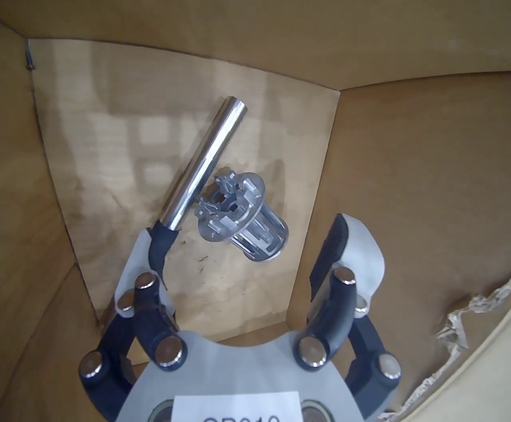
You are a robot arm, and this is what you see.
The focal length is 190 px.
Q: Looking at the picture, what's the actual width of the shiny metal rod?
A: approximately 1.8 cm
Q: What's the camera depth reading for the shiny metal rod?
A: approximately 13.8 cm
Q: Give me the range from the camera to the grey cast cylinder.
A: approximately 13.1 cm
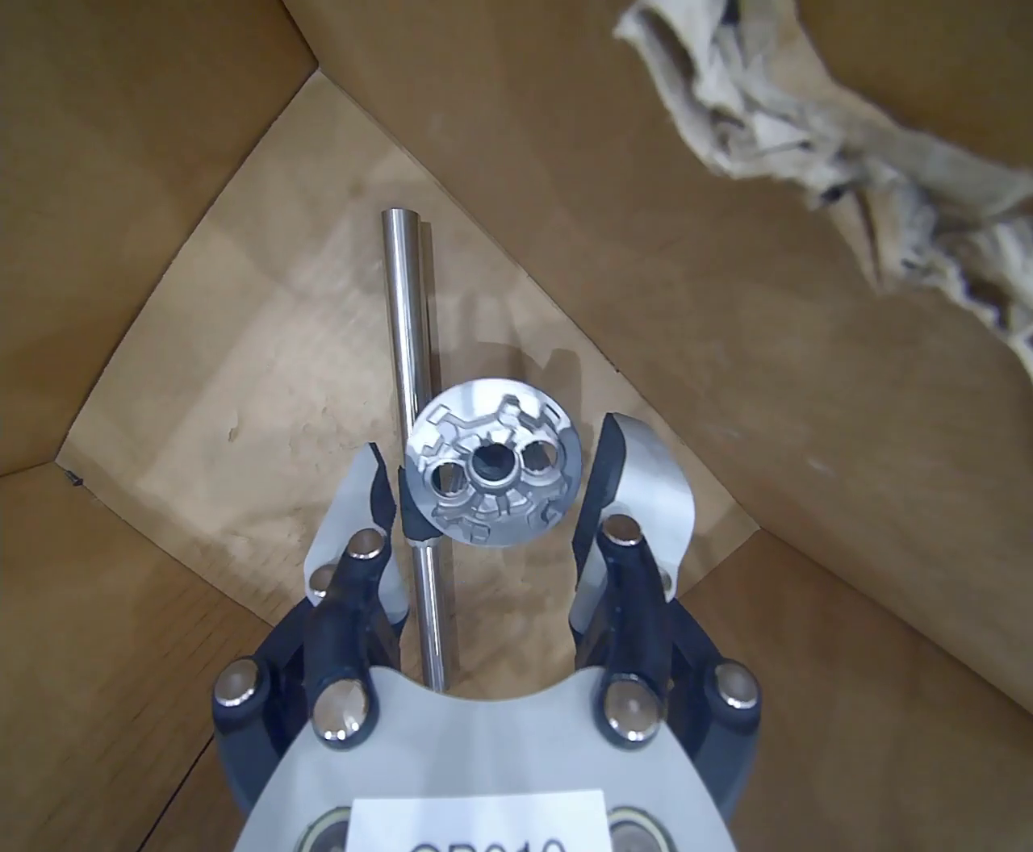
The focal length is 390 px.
Q: Looking at the picture, what's the actual width of the machined metal disc?
A: approximately 5.6 cm
Q: What's the camera depth reading for the polished metal rod?
A: approximately 15.2 cm
Q: Give me the range from the camera to the machined metal disc.
A: approximately 12.9 cm
